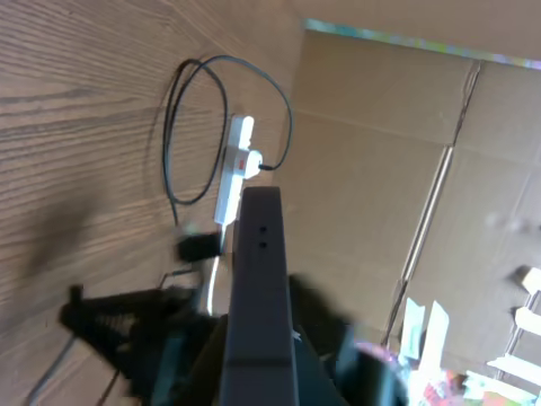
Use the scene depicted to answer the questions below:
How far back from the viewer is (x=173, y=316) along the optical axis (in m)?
0.290

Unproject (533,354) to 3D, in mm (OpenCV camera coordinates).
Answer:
(696, 401, 970)

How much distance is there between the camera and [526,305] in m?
0.952

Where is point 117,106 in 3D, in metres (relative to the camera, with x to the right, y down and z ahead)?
(-0.150, -0.095, 0.357)

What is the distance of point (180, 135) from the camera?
0.494 meters

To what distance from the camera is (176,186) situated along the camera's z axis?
0.519 meters

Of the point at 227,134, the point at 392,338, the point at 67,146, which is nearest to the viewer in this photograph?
the point at 67,146

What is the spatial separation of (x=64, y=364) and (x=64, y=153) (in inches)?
9.04

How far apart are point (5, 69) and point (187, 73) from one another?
0.250m

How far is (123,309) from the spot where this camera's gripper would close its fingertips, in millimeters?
237

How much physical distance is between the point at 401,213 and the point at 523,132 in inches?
13.43

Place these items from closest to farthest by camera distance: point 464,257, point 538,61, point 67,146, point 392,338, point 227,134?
point 67,146 < point 227,134 < point 538,61 < point 464,257 < point 392,338

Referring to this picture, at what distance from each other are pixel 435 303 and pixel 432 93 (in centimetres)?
56.4

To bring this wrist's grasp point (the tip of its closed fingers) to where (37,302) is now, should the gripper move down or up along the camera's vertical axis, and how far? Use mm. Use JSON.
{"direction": "down", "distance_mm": 56}

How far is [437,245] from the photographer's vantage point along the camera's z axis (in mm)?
983

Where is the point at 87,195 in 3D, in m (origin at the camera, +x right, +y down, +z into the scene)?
(-0.176, -0.007, 0.347)

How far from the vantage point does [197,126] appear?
531 millimetres

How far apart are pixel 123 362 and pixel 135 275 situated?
20.2 centimetres

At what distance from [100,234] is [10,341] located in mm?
123

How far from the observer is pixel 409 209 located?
98.6cm

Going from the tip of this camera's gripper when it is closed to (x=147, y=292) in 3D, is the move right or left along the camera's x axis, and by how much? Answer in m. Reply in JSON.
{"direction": "left", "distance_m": 0.104}

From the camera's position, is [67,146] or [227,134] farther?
[227,134]

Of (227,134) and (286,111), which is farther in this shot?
(286,111)

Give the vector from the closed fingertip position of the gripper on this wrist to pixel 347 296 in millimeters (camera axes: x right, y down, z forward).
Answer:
(229, 239, 983)

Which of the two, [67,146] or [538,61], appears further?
[538,61]

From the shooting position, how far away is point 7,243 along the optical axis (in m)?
0.277

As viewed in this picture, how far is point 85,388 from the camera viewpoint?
1.411 feet
